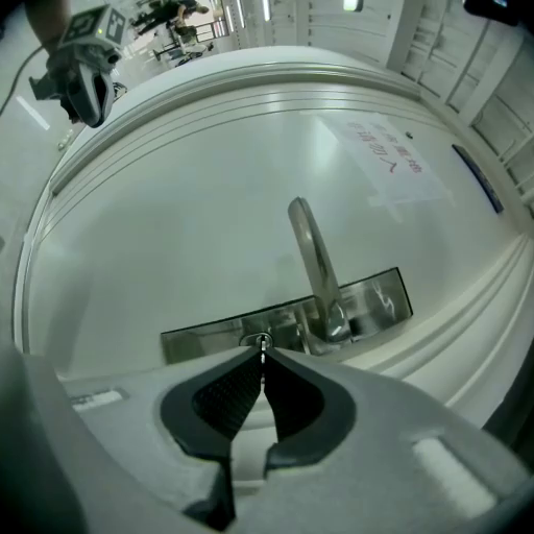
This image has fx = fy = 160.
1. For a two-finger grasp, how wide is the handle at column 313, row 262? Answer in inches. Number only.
0.9
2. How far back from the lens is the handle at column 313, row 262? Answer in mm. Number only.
130
